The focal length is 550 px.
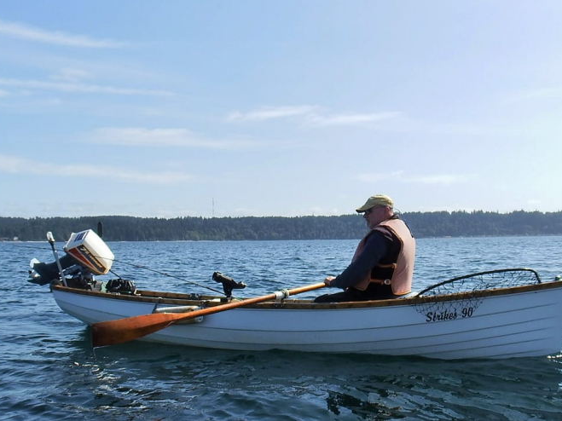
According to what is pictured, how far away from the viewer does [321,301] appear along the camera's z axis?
8392 mm

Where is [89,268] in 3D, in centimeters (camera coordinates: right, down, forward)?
(-374, 114, 1051)

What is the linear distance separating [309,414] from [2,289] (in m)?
15.5

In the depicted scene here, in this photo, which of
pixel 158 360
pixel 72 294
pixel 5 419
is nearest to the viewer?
pixel 5 419

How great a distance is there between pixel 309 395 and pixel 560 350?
3.62 metres

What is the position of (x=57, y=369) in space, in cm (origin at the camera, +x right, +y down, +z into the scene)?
(-327, 233, 787)

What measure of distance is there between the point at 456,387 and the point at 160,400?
3584 mm

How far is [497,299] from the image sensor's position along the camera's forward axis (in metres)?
7.34

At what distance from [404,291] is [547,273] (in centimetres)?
1753

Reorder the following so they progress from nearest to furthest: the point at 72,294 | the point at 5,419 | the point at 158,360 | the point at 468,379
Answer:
1. the point at 5,419
2. the point at 468,379
3. the point at 158,360
4. the point at 72,294

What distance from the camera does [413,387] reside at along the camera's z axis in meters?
6.86

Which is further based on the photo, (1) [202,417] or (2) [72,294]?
(2) [72,294]

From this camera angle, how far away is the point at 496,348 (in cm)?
773

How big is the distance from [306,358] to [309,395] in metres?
1.46

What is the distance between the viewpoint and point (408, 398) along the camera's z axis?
649 centimetres

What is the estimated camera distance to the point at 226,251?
2332 inches

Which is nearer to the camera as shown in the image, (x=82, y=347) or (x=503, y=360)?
(x=503, y=360)

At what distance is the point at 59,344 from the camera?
9454mm

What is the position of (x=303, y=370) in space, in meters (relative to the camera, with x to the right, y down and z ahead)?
(0.30, 2.20, 7.60)

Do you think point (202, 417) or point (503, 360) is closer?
point (202, 417)

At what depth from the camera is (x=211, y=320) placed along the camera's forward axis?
8.56 meters

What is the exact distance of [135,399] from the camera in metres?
6.54

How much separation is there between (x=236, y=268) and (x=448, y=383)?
860 inches
